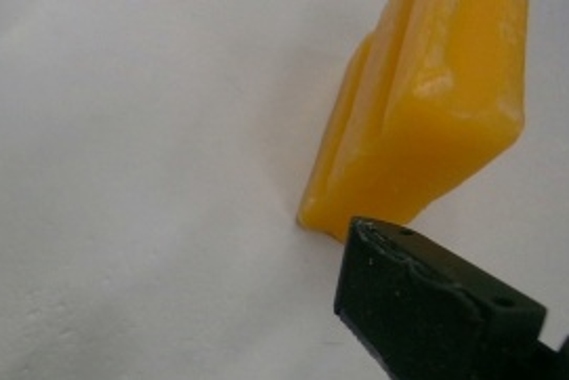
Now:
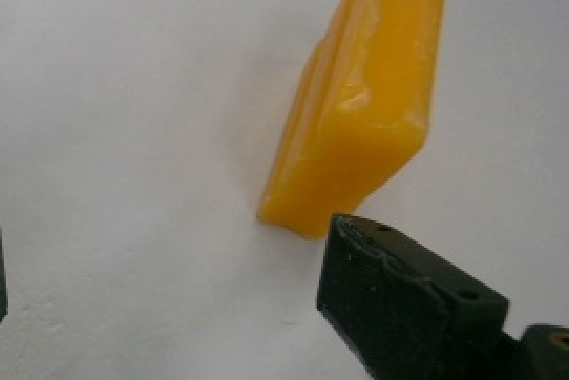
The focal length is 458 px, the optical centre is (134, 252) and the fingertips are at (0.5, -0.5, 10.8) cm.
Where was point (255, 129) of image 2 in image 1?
[294, 126]
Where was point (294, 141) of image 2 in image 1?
[346, 137]
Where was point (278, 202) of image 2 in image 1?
[323, 205]
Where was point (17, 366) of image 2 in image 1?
[21, 375]
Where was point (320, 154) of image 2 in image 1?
[384, 148]
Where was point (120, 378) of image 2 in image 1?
out of view
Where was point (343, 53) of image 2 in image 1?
[413, 35]
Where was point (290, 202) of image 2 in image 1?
[337, 205]
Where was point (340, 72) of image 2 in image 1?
[413, 54]
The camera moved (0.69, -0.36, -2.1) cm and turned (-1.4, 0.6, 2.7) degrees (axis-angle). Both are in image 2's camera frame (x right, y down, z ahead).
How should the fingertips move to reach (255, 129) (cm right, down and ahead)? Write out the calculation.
In image 1: (294, 126)
Lens distortion: small
Without the rotation = (294, 126) rotated by (1.4, -0.6, -2.7) degrees = (283, 107)
Disparity in x = 283 − 255 = 28 px
Pixels from centre = 283 − 134 = 149 px
Depth = (focal length × move right − pixels from centre × move ahead) / disparity = (458 × 0.69 − 149 × (-2.1)) / 28 = (316.02 − (-312.9)) / 28 = 628.92 / 28 = 22.5 cm
Right of the camera = (x − centre x) × depth / focal length = (255 − 134) × 22.5 / 458 = 5.9 cm
Down from the camera = (y − centre y) × depth / focal length = (129 − 252) × 22.5 / 458 = -6.0 cm
From the fingertips = (right, down, depth) − fingertips = (5.9, -6.0, 22.5) − (0.5, -0.5, 10.8) = (5.4, -5.5, 11.7) cm
Between the fingers? no
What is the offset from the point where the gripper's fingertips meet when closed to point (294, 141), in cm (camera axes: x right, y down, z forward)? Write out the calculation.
In image 1: (346, 137)
Lens distortion: small
Without the rotation = (346, 137) rotated by (1.4, -0.6, -2.7) degrees = (336, 116)
Disparity in x = 336 − 294 = 42 px
Pixels from centre = 336 − 134 = 202 px
Depth = (focal length × move right − pixels from centre × move ahead) / disparity = (458 × 0.69 − 202 × (-2.1)) / 42 = (316.02 − (-424.2)) / 42 = 740.22 / 42 = 17.6 cm
Right of the camera = (x − centre x) × depth / focal length = (294 − 134) × 17.6 / 458 = 6.1 cm
Down from the camera = (y − centre y) × depth / focal length = (141 − 252) × 17.6 / 458 = -4.3 cm
From the fingertips = (right, down, depth) − fingertips = (6.1, -4.3, 17.6) − (0.5, -0.5, 10.8) = (5.6, -3.8, 6.8) cm
Between the fingers? no
